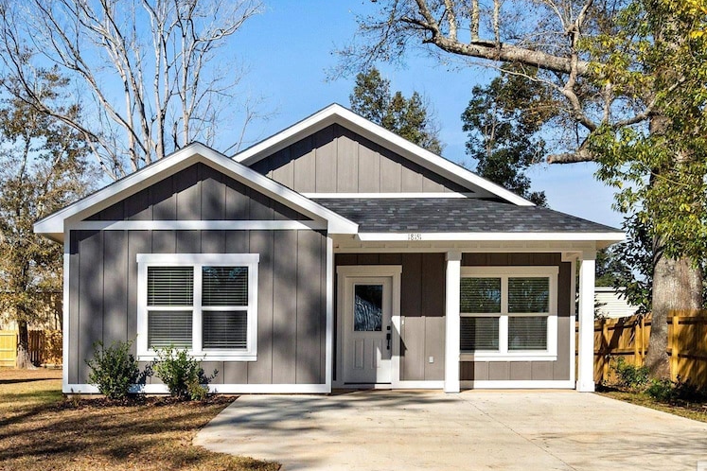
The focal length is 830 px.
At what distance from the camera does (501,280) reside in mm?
15559

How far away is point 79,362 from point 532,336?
26.6ft

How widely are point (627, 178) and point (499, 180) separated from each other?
67.9 feet

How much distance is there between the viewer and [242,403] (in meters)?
12.7

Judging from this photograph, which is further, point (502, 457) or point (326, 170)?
point (326, 170)

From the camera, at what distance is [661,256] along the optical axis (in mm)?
18682

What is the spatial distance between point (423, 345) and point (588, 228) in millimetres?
3704

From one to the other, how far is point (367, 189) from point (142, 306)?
5483 millimetres

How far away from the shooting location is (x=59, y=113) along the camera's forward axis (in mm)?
31241

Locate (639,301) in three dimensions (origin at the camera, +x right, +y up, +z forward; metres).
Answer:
(7.95, -1.83, 22.98)

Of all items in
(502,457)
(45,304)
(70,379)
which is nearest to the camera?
(502,457)

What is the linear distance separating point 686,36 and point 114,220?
9.25m

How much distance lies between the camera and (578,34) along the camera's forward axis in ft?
67.6

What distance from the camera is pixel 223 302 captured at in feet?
45.0

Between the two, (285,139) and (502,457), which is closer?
(502,457)

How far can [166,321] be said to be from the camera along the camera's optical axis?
1367 centimetres

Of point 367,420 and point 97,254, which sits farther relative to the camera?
point 97,254

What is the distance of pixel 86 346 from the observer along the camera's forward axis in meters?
13.6

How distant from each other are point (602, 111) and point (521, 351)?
885 centimetres

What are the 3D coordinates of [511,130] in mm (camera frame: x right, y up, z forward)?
(6345, 4198, 33251)

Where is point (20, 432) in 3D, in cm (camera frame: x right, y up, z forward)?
(-410, -243, 1026)

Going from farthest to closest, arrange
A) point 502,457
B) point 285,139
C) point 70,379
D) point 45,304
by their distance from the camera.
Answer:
point 45,304 > point 285,139 > point 70,379 > point 502,457

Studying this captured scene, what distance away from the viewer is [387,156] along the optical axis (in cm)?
1703
